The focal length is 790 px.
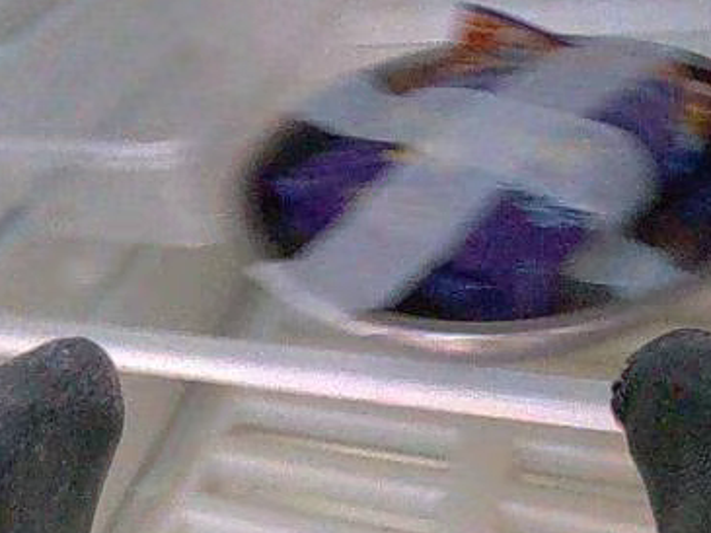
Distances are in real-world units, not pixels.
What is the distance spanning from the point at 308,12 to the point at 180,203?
0.188 meters

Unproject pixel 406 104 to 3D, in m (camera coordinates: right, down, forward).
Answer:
(0.016, -0.050, 0.250)

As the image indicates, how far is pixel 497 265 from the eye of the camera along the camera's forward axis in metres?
0.189

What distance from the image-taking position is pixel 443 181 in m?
0.213

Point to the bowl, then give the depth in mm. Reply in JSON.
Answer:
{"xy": [521, 191], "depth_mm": 205}

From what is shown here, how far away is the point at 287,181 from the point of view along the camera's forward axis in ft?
0.774

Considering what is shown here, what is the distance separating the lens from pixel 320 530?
0.346 meters

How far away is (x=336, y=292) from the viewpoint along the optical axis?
19.7 centimetres

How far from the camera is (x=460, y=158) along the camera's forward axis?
0.719 feet

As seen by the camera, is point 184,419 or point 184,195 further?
point 184,419

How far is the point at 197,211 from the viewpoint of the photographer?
10.05 inches

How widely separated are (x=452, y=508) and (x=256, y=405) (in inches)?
4.81

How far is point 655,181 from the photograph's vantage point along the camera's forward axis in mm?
206

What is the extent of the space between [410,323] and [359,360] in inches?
0.97

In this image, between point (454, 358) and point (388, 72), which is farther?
point (388, 72)

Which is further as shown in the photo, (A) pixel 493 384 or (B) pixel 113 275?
(B) pixel 113 275

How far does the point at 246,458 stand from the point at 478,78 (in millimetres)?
223

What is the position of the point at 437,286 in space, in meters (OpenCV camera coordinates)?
(0.019, 0.005, 0.189)
